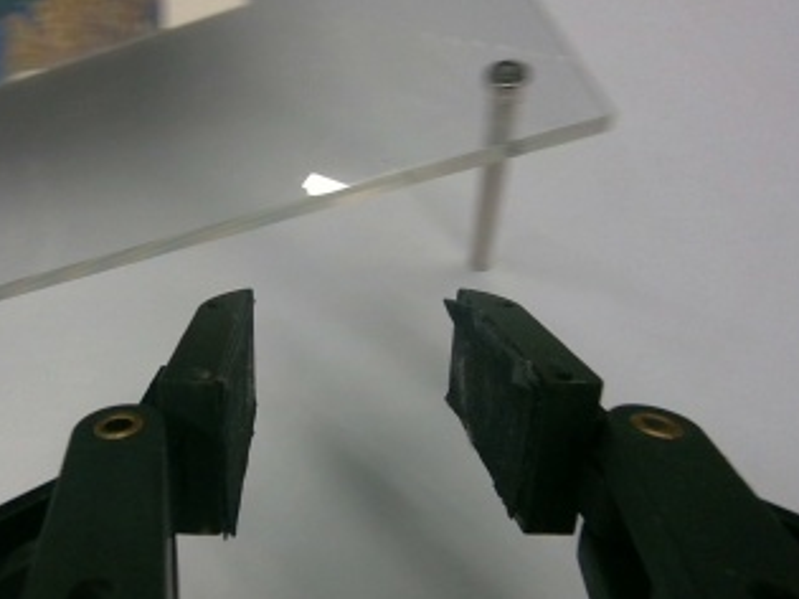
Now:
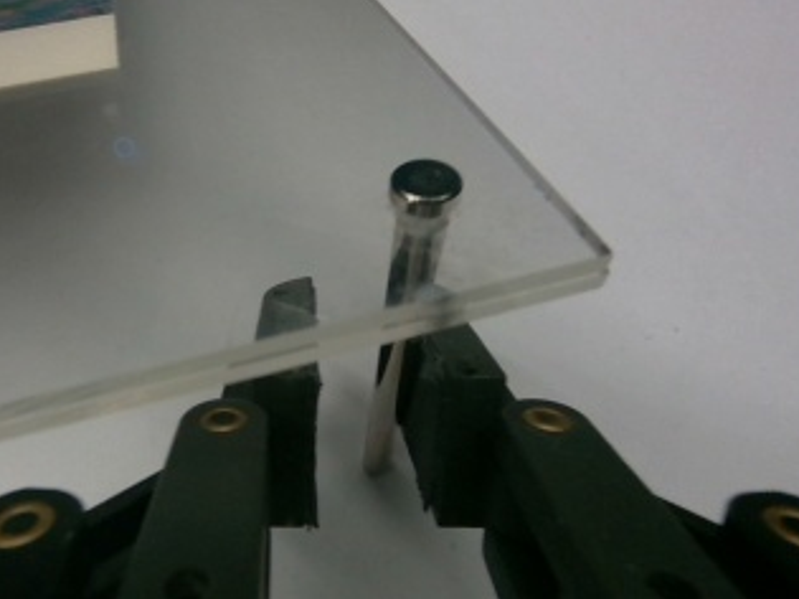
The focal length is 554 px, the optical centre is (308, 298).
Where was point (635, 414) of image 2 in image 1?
[725, 293]
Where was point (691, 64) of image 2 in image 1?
[792, 46]
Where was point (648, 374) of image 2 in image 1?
[737, 268]
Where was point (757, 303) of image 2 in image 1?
out of view
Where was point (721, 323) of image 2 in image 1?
out of view
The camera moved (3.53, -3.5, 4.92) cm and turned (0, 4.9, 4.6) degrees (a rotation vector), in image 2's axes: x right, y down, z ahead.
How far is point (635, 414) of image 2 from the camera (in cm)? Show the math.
Same point in image 1: (725, 293)
Lens distortion: small
Without the rotation = (725, 293) rotated by (0, -4.9, -4.6) degrees = (654, 264)
Shift in y = 264 - 414 = -150 px
Pixels from centre = 264 - 298 = -34 px
Depth = (focal length * move down - pixels from centre * move ahead) / shift = (554 * (-3.5) - (-34) * 4.92) / (-150) = (-1939 - (-167.28)) / (-150) = -1771.72 / (-150) = 11.8 cm
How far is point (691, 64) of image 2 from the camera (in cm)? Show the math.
Same point in image 1: (792, 46)
Lens distortion: small
Without the rotation = (792, 46) rotated by (0, -4.9, -4.6) degrees = (694, 29)
Shift in y = 29 - 64 = -35 px
Pixels from centre = 29 - 298 = -269 px
Depth = (focal length * move down - pixels from centre * move ahead) / shift = (554 * (-3.5) - (-269) * 4.92) / (-35) = (-1939 - (-1323.48)) / (-35) = -615.52 / (-35) = 17.6 cm
